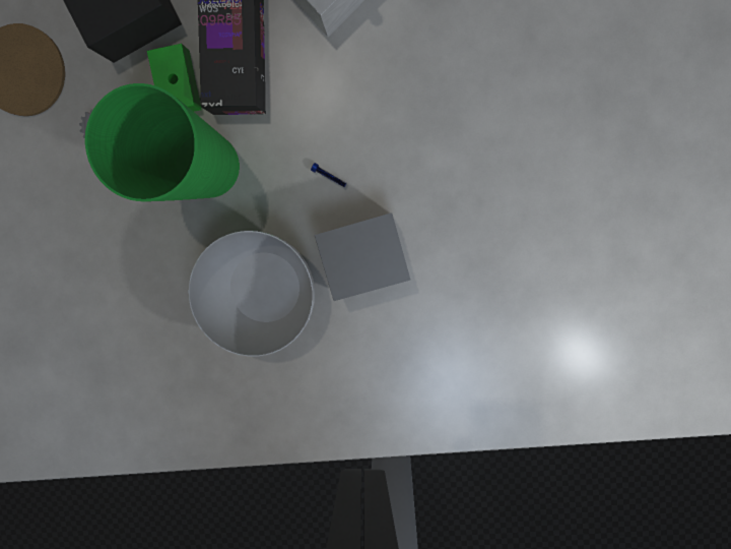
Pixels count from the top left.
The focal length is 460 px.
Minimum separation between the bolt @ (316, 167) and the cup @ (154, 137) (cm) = 7.5
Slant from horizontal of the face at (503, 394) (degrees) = 0
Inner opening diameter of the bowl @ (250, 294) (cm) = 11.8
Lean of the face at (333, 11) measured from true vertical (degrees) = 0
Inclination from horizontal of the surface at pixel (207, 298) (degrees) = 66
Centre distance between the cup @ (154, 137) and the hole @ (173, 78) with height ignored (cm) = 8.6
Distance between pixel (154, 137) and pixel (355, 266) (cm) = 22.3
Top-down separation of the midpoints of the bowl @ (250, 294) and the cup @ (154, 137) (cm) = 14.0
